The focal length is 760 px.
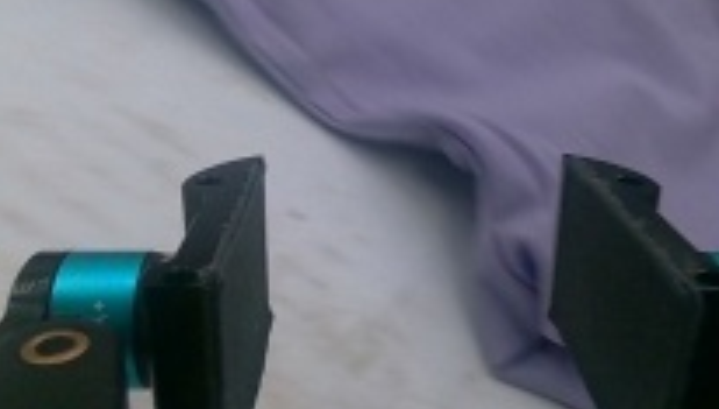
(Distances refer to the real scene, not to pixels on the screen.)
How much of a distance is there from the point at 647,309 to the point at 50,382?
2.45 inches

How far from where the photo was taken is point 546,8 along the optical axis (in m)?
0.281

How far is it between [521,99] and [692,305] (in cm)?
17.3

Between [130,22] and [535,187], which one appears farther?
[130,22]

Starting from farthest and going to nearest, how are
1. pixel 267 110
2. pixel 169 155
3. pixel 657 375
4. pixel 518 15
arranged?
1. pixel 518 15
2. pixel 267 110
3. pixel 169 155
4. pixel 657 375

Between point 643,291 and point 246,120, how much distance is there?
14.2cm

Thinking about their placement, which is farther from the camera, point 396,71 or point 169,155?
point 396,71

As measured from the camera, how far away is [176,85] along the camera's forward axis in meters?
0.210

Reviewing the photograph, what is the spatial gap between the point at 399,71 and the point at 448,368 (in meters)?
0.100

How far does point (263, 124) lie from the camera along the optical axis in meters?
0.209

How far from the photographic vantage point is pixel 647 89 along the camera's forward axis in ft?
0.865

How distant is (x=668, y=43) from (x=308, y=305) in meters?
0.200

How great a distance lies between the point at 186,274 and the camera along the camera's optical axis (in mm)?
77

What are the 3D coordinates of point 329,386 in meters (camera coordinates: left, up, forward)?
(0.006, -0.038, 0.156)

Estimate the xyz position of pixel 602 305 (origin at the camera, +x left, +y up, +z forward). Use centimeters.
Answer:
(-3.1, -1.3, 9.7)

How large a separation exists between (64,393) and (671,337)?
0.060 meters

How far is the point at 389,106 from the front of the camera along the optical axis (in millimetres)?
219

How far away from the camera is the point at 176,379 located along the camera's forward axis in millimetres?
79

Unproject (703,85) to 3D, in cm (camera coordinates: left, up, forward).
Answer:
(-13.0, 4.5, 28.8)

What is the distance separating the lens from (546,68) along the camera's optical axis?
261 mm

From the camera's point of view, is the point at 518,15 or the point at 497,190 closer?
the point at 497,190

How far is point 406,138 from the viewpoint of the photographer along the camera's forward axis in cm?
21.0

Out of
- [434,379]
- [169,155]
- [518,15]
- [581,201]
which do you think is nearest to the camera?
[581,201]
